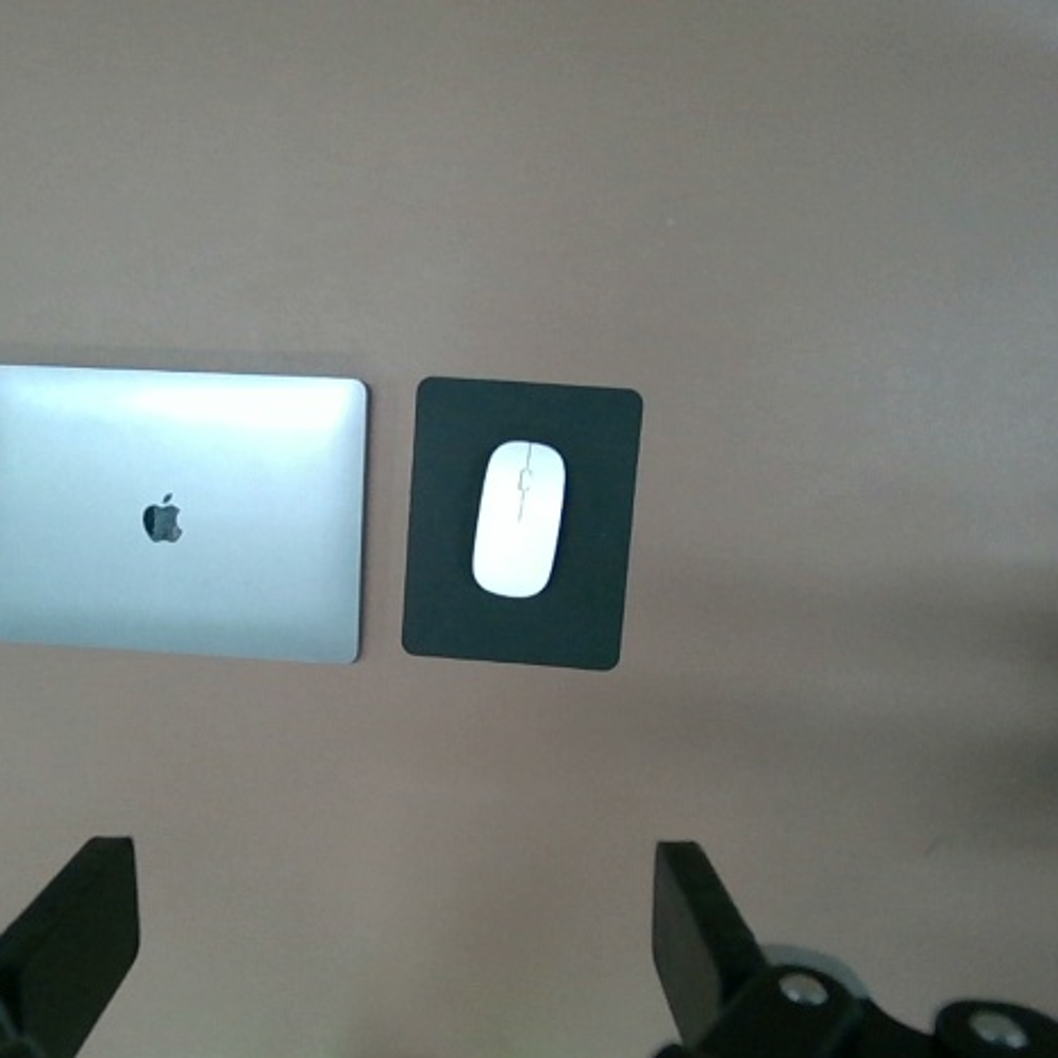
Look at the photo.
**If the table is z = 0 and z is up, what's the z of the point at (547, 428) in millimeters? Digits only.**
0

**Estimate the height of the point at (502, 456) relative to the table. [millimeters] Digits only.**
15

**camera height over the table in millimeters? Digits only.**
653

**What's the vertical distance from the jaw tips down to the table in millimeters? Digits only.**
499

